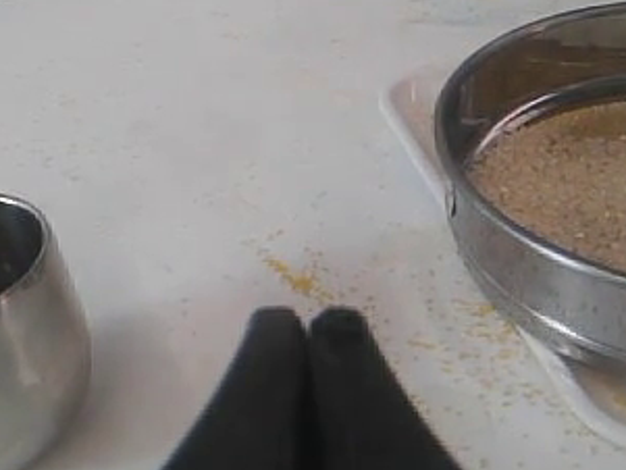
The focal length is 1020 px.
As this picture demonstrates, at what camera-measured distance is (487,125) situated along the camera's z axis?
485mm

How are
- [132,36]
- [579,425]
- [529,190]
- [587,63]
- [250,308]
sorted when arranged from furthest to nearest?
[132,36], [587,63], [529,190], [250,308], [579,425]

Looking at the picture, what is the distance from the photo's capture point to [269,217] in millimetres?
456

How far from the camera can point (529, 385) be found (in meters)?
0.367

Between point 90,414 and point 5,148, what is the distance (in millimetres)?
200

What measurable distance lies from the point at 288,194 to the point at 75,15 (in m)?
0.270

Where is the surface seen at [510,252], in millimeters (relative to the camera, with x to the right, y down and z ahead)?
(67, 6, 355)

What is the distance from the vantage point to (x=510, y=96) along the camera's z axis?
0.495 meters

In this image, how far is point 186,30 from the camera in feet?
2.048

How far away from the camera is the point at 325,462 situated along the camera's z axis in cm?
9.0

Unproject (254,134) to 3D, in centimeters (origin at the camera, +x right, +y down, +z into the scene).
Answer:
(-3.0, -5.1, 51.5)

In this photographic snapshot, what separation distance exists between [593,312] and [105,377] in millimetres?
177

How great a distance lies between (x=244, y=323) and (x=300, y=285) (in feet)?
0.097

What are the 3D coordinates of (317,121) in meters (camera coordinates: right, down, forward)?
(0.002, -0.058, 0.520)

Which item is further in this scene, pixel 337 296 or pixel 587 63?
pixel 587 63

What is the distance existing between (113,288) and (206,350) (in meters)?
0.058

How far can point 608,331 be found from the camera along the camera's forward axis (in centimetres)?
35.3

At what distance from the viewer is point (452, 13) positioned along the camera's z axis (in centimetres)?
60.9

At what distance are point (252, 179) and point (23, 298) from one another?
0.179m

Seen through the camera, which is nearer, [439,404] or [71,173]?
[439,404]

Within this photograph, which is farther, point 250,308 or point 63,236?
point 63,236

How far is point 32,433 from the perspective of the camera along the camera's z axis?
1.124 ft

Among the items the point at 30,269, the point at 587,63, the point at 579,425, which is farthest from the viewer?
the point at 587,63
